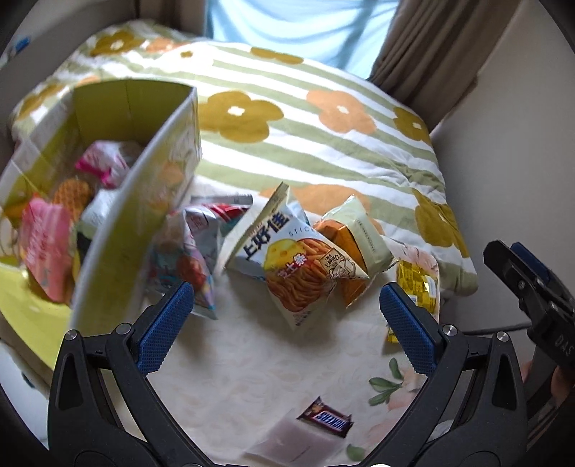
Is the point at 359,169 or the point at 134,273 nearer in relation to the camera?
the point at 134,273

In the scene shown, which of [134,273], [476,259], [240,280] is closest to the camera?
[134,273]

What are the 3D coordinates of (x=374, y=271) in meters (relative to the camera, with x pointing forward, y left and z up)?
(0.252, -0.106, -0.061)

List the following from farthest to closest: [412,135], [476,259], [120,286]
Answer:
1. [412,135]
2. [476,259]
3. [120,286]

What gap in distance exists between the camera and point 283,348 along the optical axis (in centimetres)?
21.5

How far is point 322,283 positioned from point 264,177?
0.36m

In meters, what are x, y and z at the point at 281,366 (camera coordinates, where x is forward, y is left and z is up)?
(0.204, 0.007, -0.158)

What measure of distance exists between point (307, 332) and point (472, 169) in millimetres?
952

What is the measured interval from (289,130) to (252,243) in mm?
509

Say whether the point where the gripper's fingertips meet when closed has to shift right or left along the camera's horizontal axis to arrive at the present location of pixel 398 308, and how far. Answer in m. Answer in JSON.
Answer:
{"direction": "right", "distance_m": 0.050}

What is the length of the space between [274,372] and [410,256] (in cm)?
26.2

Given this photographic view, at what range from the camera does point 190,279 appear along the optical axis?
16.6 cm

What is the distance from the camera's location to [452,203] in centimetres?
76.2

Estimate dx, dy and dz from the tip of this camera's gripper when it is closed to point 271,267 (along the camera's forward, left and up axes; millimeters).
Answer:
(72, 15, -8)

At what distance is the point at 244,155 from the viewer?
549 mm

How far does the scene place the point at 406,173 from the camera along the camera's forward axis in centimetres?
67.3

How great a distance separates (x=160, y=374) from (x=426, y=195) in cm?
80.7

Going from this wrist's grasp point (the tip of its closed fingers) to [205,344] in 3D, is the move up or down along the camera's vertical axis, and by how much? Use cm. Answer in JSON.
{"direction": "down", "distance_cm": 9.4}

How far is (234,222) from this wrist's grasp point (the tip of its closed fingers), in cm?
8.8

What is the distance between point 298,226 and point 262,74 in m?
0.80

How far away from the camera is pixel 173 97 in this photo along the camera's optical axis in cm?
20.2

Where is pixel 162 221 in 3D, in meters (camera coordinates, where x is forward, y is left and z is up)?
(0.208, 0.133, 0.000)

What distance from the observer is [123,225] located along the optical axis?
0.13m

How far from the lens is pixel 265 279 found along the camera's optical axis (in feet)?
0.75

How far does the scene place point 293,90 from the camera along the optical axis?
2.388ft
